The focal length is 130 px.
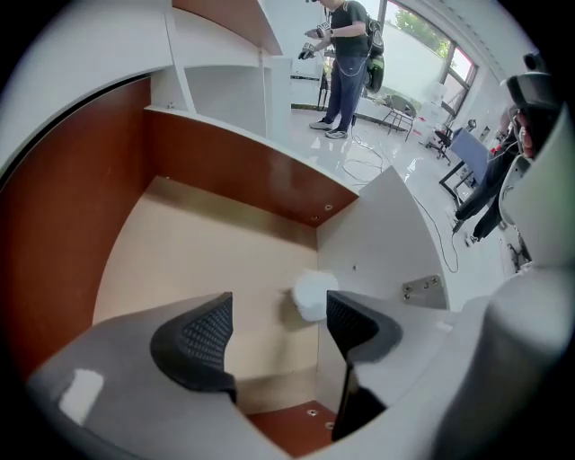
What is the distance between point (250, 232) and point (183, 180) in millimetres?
121

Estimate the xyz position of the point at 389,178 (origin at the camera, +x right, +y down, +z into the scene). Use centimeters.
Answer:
(12.1, -5.7, 12.7)

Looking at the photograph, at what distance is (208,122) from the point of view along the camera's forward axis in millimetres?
100

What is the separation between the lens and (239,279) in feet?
0.476

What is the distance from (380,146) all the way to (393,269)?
2.019 meters

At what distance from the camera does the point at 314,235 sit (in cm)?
22.5

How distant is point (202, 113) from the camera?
46.2 cm

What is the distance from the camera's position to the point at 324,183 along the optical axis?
0.157 m

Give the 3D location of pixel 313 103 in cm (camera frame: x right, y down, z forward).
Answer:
(54.3, -228.7, 195.0)

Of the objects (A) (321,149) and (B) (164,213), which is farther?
(A) (321,149)

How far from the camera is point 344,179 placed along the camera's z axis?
958 millimetres

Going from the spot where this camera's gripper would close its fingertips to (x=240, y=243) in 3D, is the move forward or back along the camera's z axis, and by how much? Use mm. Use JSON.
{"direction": "forward", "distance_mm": 56}

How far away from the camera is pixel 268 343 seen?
0.123 metres

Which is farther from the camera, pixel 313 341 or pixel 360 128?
pixel 360 128

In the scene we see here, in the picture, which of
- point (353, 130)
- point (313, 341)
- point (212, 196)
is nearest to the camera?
point (313, 341)

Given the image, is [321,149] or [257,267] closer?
[257,267]

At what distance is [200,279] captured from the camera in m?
0.127

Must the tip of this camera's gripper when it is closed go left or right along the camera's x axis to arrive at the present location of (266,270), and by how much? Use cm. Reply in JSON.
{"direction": "left", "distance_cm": 3.0}

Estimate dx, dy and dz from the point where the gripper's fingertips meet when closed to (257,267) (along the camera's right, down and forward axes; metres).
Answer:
(-0.040, -0.004, 0.051)

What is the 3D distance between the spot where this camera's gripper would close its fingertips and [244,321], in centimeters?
7.1

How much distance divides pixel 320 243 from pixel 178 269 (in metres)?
0.193

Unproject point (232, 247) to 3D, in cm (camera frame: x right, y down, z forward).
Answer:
(-6.3, 2.4, 15.8)

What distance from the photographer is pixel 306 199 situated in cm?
18.2

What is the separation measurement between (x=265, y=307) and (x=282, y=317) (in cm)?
2.5

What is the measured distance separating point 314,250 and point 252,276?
10.6cm

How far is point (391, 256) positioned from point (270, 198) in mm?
157

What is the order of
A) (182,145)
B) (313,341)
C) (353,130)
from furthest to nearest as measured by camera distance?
1. (353,130)
2. (313,341)
3. (182,145)
